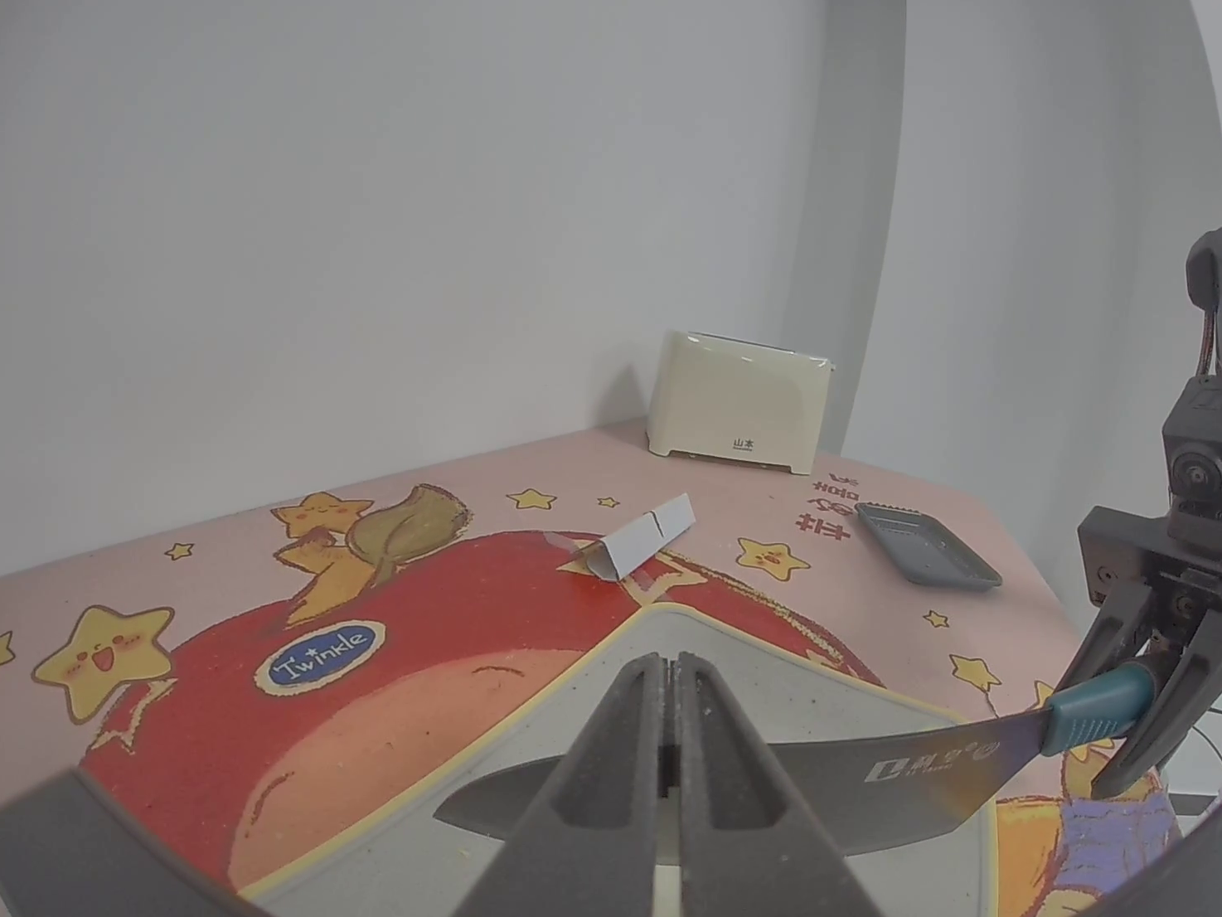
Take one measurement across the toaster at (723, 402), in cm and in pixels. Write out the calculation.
Actual span ≈ 23.1 cm
Edges: (654, 389), (822, 422)
Span in the image = √((822 − 654)² + (422 − 389)²) = 171 px
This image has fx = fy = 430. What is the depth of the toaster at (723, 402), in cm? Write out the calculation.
Depth = focal length × actual span ÷ span in the image = 430 × 23.1 ÷ 171 = 58.1 cm
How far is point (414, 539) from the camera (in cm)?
26.7
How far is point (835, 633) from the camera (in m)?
0.24
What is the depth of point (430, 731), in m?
0.14
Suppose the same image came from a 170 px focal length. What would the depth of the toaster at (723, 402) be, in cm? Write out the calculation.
Depth = focal length × actual span ÷ span in the image = 170 × 23.1 ÷ 171 = 23.0 cm
